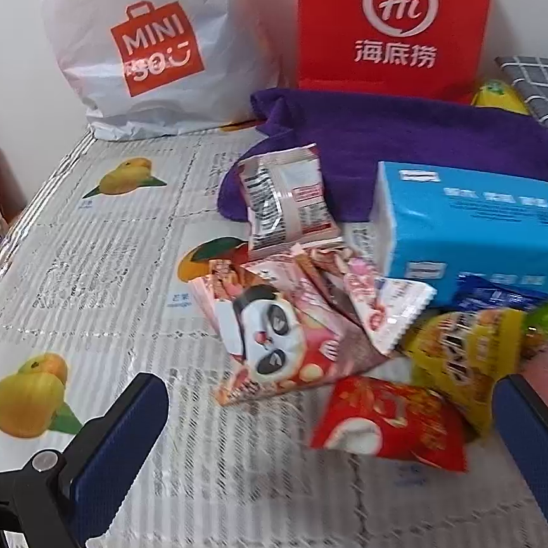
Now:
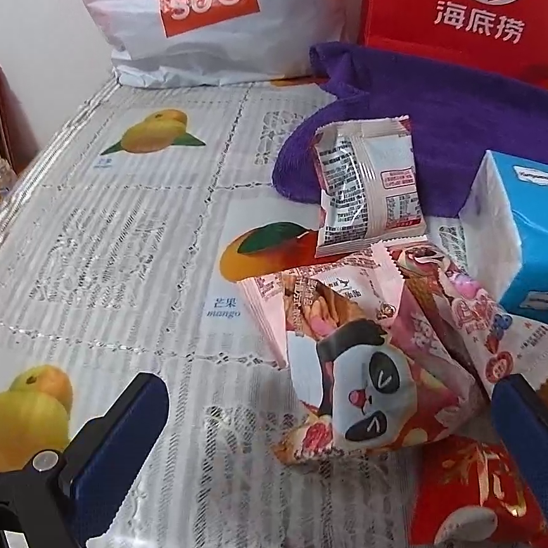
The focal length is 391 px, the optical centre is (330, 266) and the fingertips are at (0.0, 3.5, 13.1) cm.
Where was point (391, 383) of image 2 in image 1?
[284, 327]
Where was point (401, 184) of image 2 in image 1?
[310, 196]
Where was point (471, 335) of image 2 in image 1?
[357, 298]
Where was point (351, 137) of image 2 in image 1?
[269, 165]
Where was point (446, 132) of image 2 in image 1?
[367, 154]
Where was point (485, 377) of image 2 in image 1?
[368, 327]
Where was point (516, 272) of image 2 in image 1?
[392, 248]
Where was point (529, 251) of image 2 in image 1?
[402, 230]
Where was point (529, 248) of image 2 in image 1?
[402, 228]
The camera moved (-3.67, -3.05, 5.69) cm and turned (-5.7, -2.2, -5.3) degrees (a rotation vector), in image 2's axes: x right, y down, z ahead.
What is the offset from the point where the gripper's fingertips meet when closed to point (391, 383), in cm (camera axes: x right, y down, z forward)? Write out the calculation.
In image 1: (284, 327)
Lens distortion: small
Corrected for the turn = (284, 327) rotated by (5.7, 2.2, 5.3) degrees = (296, 284)
Disparity in y = 284 - 383 = -99 px
Pixels from centre = 284 - 266 = 18 px
Depth = (focal length · move down - pixels from centre · move ahead) / disparity = (391 · (-3.05) - 18 · 5.69) / (-99) = (-1192.55 - 102.42) / (-99) = -1294.97 / (-99) = 13.1 cm
Right of the camera ≈ 2.1 cm
Down from the camera ≈ 4.1 cm
From the fingertips = (right, down, depth) - fingertips = (2.1, 4.1, 13.1) - (0.0, 3.5, 13.1) = (2.1, 0.6, 0.0) cm
Would the fingertips close on that exact spot? maybe
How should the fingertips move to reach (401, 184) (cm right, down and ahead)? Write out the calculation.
In image 1: (310, 196)
Lens distortion: small
Corrected for the turn = (310, 196) rotated by (5.7, 2.2, 5.3) degrees = (333, 154)
Disparity in x = 333 - 401 = -68 px
Pixels from centre = 333 - 330 = 3 px
Depth = (focal length · move right - pixels from centre · move ahead) / disparity = (391 · (-3.67) - 3 · 5.69) / (-68) = (-1434.97 - 17.07) / (-68) = -1452.04 / (-68) = 21.4 cm
Right of the camera ≈ 4.0 cm
Down from the camera ≈ -4.6 cm
From the fingertips = (right, down, depth) - fingertips = (4.0, -4.6, 21.4) - (0.0, 3.5, 13.1) = (4.0, -8.1, 8.3) cm
Would the fingertips close on that exact spot? no
